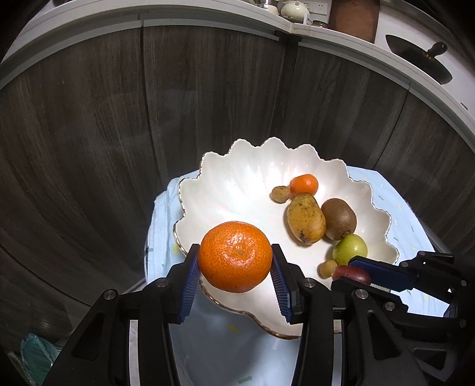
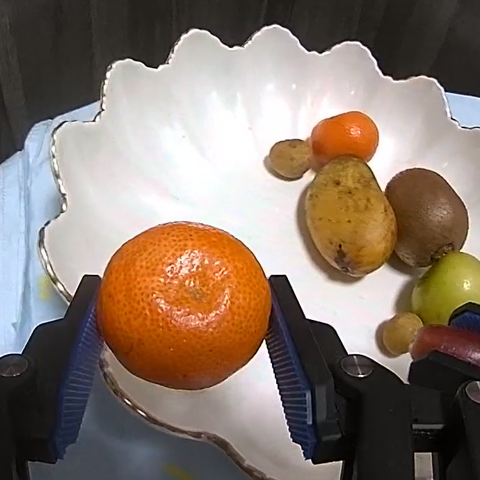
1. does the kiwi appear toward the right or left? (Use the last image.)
right
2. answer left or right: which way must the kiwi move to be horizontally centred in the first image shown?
left
